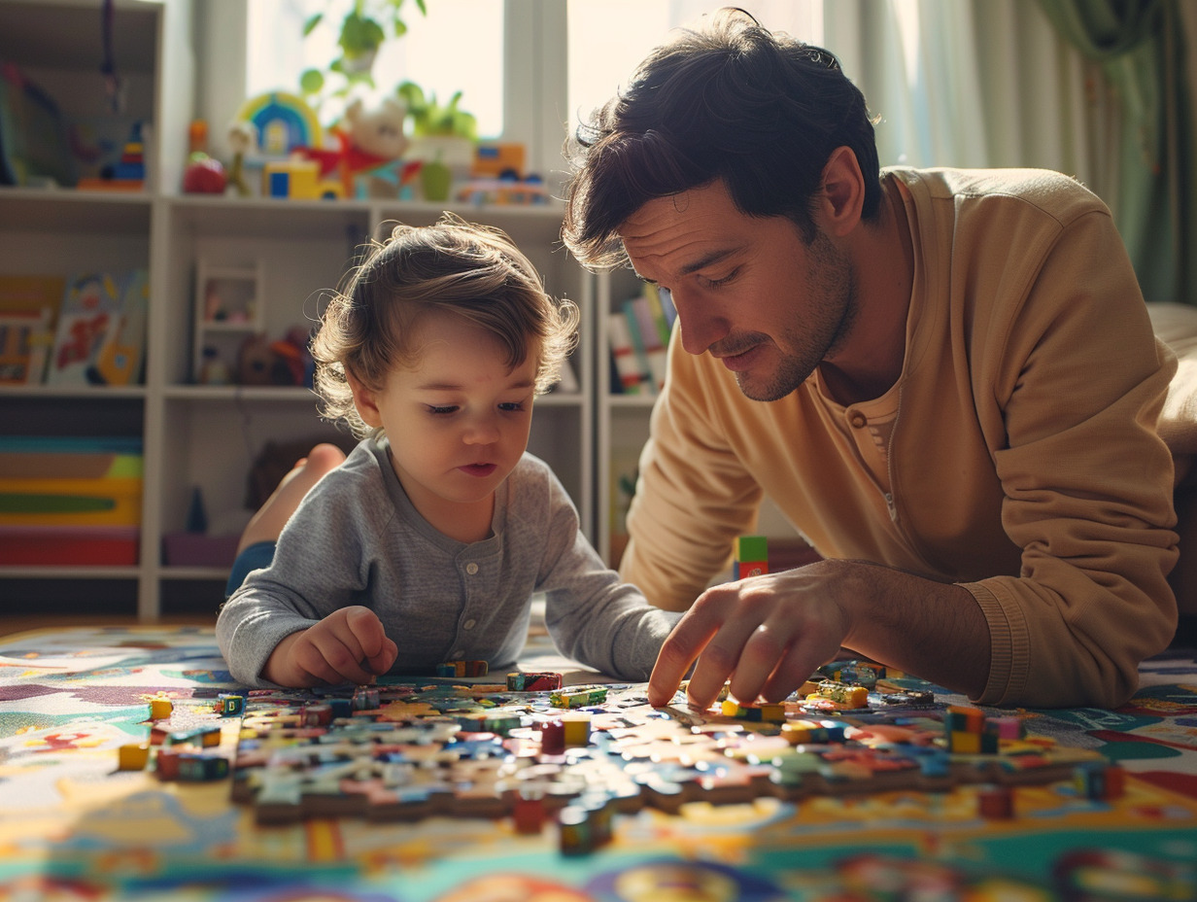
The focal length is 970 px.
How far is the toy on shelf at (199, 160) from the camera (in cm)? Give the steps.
Edges: (203, 119), (201, 193)
Physical size ~ 20.6 cm
Size in pixels = sqrt((203 - 201)**2 + (193 - 119)**2) = 74 px
Depth = focal length * physical size / size in pixels = 970 * 20.6 / 74 = 270.0 cm
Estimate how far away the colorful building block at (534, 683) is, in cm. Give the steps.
Edges: (506, 681), (562, 681)
Physical size ~ 6.2 cm
Size in pixels = 562 - 506 = 56 px
Depth = focal length * physical size / size in pixels = 970 * 6.2 / 56 = 107.4 cm
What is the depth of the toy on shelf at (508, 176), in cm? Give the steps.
Edges: (455, 194), (548, 195)
Physical size ~ 28.1 cm
Size in pixels = sqrt((548 - 455)**2 + (195 - 194)**2) = 93 px
Depth = focal length * physical size / size in pixels = 970 * 28.1 / 93 = 293.1 cm
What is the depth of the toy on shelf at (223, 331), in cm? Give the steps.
Edges: (230, 267), (226, 383)
Physical size ~ 34.8 cm
Size in pixels = sqrt((230 - 226)**2 + (383 - 267)**2) = 116 px
Depth = focal length * physical size / size in pixels = 970 * 34.8 / 116 = 291.0 cm
